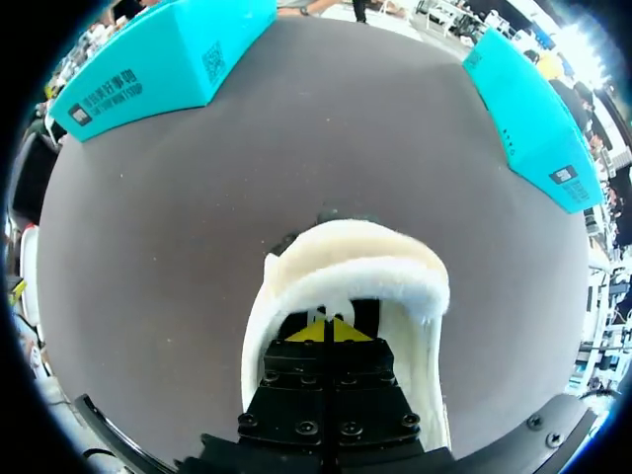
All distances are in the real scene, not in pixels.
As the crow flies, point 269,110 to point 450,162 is 20.1 cm.
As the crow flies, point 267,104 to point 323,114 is 6.1 cm.
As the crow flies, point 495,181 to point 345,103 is 21.1 cm.
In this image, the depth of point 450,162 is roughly 19.0 cm.
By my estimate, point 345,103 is 18.4 cm from the camera.
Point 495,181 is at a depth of 19.9 cm.
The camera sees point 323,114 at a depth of 17.8 cm.
